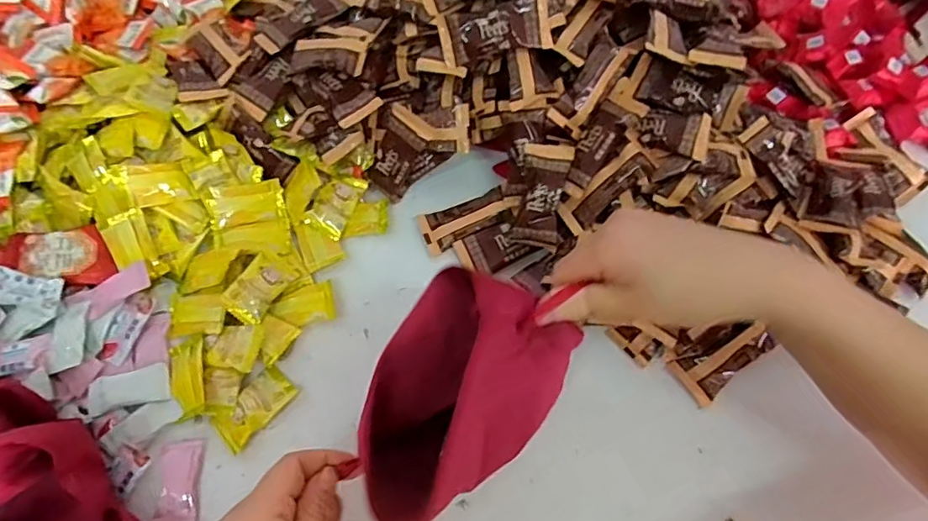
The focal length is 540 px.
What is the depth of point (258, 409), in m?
0.371
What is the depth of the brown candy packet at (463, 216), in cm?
43.8
